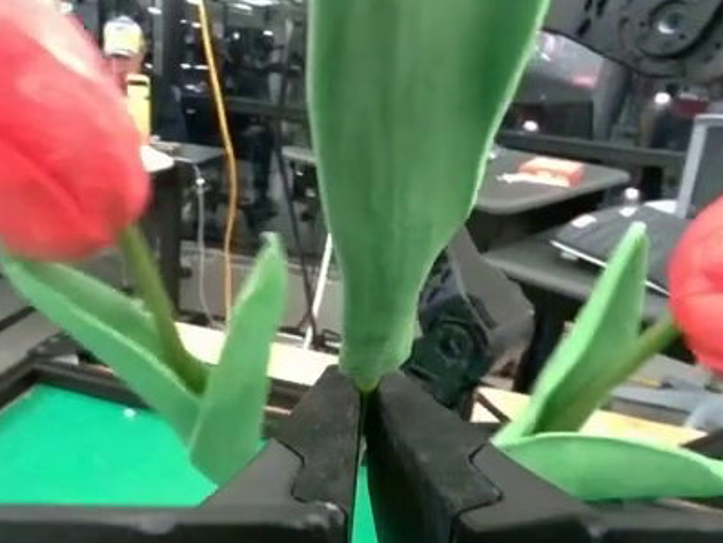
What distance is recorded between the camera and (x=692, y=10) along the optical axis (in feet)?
1.04

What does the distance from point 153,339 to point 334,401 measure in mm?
49

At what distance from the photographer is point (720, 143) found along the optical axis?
1885 mm

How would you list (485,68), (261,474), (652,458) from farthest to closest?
(652,458) > (485,68) > (261,474)

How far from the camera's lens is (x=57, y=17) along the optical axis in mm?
85

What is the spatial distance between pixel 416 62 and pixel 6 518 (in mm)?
72

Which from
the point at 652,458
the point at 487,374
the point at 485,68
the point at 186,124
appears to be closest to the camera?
the point at 485,68

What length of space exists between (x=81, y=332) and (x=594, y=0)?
34.9 centimetres

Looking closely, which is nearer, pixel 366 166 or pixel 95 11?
pixel 366 166

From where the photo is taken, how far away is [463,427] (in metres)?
0.08

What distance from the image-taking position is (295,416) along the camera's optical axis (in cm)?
8.1

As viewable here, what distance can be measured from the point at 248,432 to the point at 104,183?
6.4 centimetres

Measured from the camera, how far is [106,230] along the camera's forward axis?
93 millimetres

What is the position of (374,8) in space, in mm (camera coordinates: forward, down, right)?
(79, -34, 1)

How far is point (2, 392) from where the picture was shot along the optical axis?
0.48 metres

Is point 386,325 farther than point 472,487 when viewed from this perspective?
Yes

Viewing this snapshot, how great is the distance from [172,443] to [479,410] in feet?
0.95

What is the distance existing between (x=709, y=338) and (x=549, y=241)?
2.746 ft

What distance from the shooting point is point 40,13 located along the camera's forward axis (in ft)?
0.27

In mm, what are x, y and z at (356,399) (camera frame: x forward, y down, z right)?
(89, 19, -1)

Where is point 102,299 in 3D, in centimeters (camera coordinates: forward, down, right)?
(11.0, 0.5, -5.0)

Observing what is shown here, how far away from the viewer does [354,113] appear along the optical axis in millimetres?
85

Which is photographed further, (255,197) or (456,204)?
(255,197)
